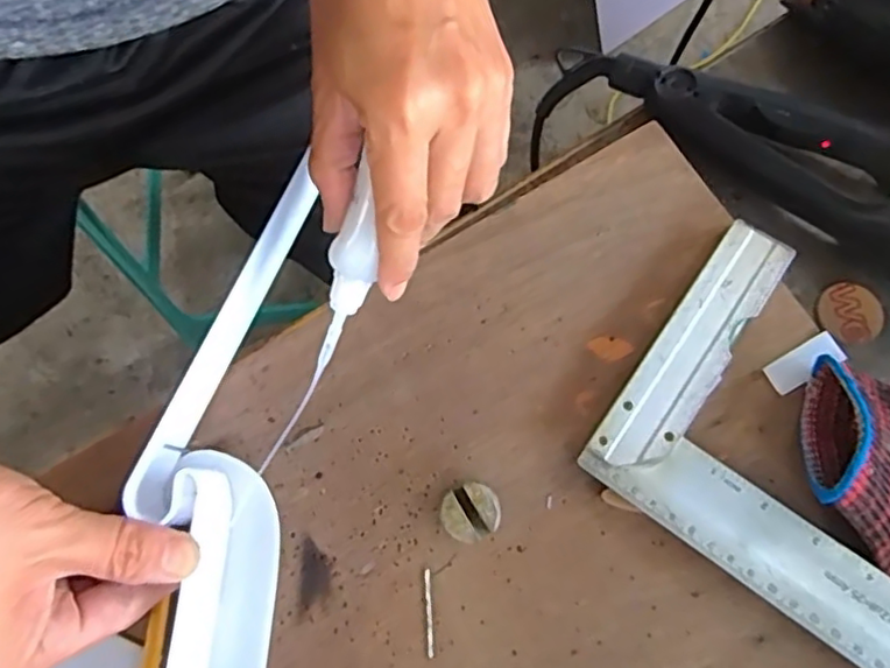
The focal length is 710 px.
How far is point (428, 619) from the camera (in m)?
0.324
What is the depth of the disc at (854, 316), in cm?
38.0
